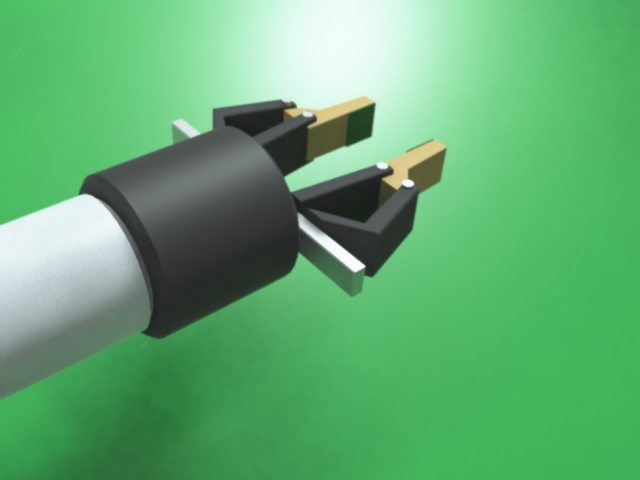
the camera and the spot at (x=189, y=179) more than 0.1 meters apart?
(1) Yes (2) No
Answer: 1
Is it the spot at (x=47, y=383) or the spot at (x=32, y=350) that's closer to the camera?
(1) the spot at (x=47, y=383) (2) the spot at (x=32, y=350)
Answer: 2
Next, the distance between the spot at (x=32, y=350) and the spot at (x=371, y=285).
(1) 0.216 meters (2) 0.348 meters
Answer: 1
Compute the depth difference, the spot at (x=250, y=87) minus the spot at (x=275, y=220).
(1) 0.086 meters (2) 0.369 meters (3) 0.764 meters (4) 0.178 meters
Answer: 4
